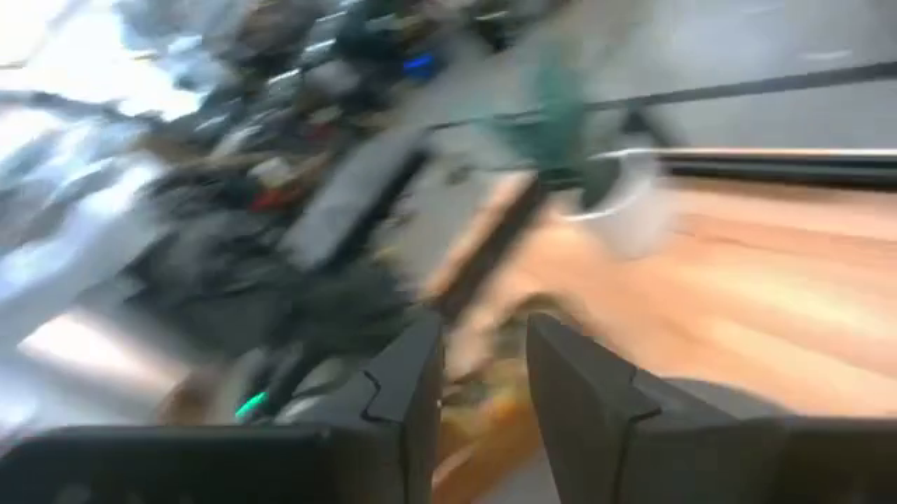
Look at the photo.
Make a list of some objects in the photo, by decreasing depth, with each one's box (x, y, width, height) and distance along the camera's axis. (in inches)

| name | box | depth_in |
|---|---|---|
| white plant pot | [568, 148, 105, 111] | 17.5 |
| green plant | [485, 39, 134, 170] | 17.0 |
| grey round object | [669, 378, 124, 41] | 12.5 |

